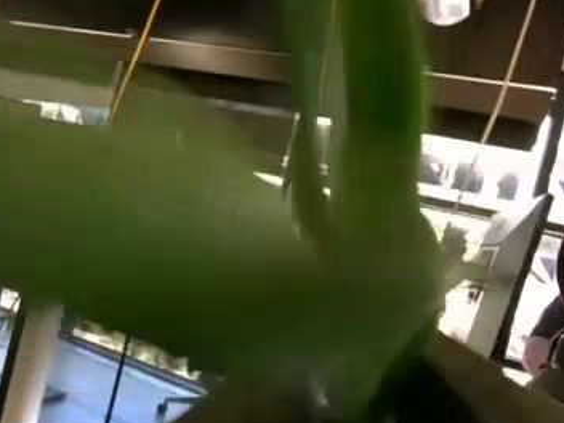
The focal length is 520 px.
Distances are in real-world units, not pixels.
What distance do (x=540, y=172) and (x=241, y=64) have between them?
200.8 centimetres

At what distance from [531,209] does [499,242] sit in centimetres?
15.2

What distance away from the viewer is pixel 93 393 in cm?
313.0

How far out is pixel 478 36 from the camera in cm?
306.9

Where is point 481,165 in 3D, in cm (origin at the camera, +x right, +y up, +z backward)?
(120.8, 27.4, -312.2)

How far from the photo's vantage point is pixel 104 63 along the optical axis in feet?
13.08

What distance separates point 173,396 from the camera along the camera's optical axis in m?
3.33

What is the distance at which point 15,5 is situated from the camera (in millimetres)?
4323

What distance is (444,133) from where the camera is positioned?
10.540ft

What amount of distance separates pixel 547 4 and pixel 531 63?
341 millimetres

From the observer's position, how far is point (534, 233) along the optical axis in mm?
903

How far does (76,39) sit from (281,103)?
178.5 cm

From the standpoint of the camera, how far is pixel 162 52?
149.17 inches

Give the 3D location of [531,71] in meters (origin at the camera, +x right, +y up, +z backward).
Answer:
(1.426, 0.800, -2.960)

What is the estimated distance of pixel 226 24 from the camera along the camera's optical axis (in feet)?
11.84

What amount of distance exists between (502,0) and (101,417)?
3.29 m

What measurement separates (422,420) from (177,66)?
3895mm

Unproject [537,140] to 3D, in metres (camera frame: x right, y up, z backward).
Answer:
(1.494, 0.415, -3.004)
